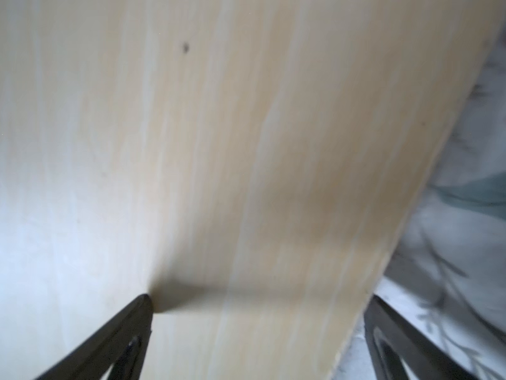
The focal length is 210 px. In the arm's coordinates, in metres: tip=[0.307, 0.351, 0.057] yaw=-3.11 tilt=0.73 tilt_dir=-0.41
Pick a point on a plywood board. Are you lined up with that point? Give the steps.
Plywood board: at (203, 149)
Going straight down, the gripper lands at: (261, 308)
Offset right in the picture ≈ -0.014 m
Offset up in the picture ≈ 0.065 m
Picture right, in the arm's axes = (cos(yaw), sin(yaw)) = (cos(-3.11), sin(-3.11)) = (-1.000, -0.032)
Picture up, in the arm's axes = (-sin(yaw), cos(yaw)) = (0.032, -1.000)
Move = offset right × picture right + offset up × picture up = -0.014 × (-1.000, -0.032) + 0.065 × (0.032, -1.000) = (0.016, -0.065) m
Goal = tip + move = (0.307, 0.351) + (0.016, -0.065) = (0.323, 0.286) m
Distance to move = √(0.016² + (-0.065)²) = 0.067 m
Lined up (within 0.02 m)? 0.067 ≥ 0.02, so no
